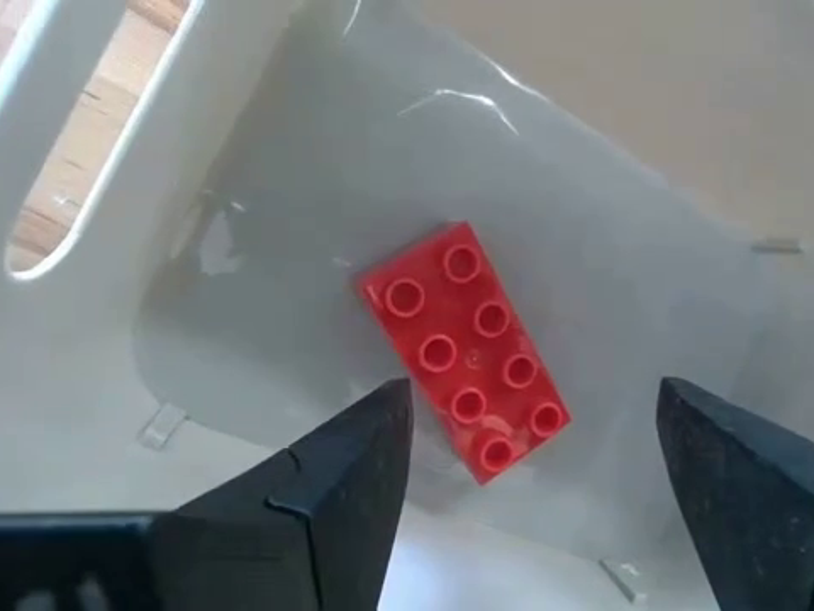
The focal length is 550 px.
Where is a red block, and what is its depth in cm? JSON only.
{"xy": [434, 294], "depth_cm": 14.4}
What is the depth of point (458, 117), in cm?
15.5
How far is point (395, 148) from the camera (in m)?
0.151
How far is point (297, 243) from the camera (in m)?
0.149
